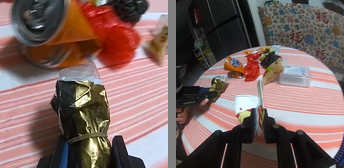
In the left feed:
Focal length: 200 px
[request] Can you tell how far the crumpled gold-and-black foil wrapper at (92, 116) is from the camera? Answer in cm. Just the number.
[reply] 11.1
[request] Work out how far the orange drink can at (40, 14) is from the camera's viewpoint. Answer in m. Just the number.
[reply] 0.150
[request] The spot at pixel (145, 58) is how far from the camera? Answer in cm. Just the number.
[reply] 23.8
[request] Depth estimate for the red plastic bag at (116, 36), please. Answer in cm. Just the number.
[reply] 20.2
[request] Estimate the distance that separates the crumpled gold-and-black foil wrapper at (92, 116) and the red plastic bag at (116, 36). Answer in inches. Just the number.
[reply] 4.6
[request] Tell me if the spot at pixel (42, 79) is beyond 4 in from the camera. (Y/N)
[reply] Y
